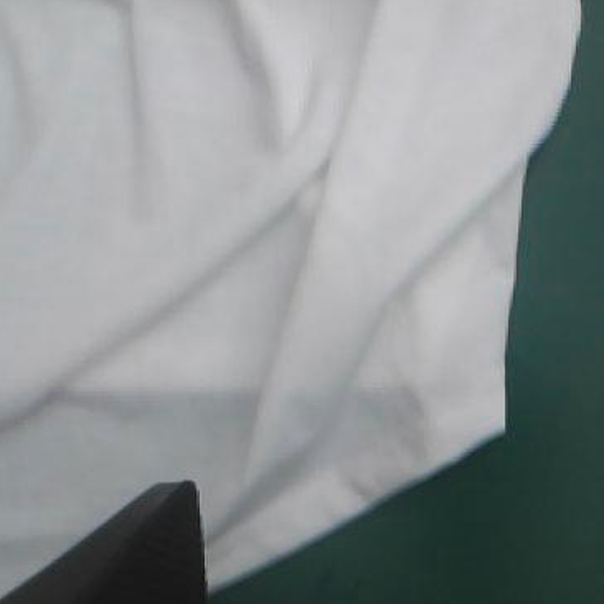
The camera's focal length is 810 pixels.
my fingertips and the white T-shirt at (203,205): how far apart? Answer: Something like 9.0 inches.
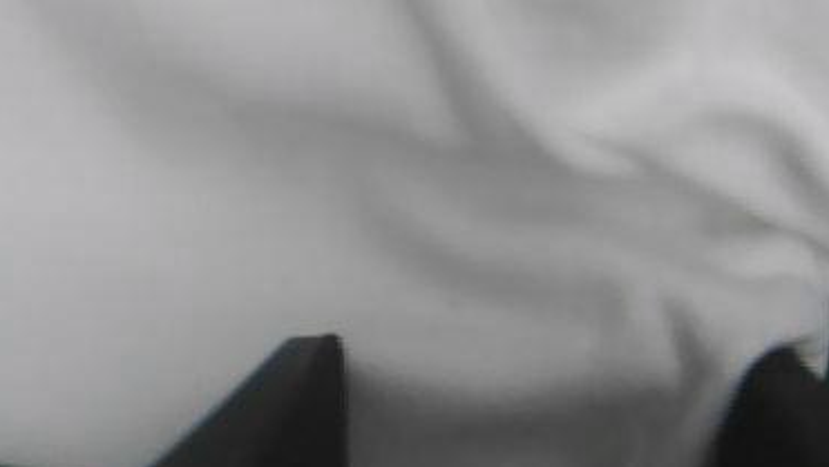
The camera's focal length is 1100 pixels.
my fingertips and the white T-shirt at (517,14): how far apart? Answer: Something like 1.8 inches.
